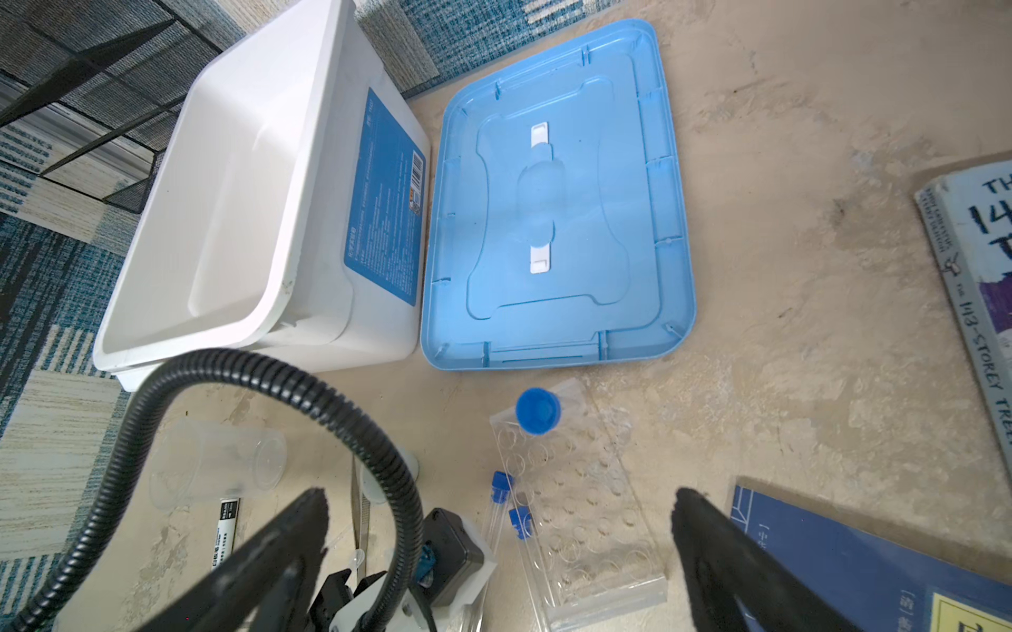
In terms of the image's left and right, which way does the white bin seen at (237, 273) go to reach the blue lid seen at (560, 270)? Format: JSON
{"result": "right"}

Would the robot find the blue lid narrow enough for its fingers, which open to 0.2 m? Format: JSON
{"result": false}

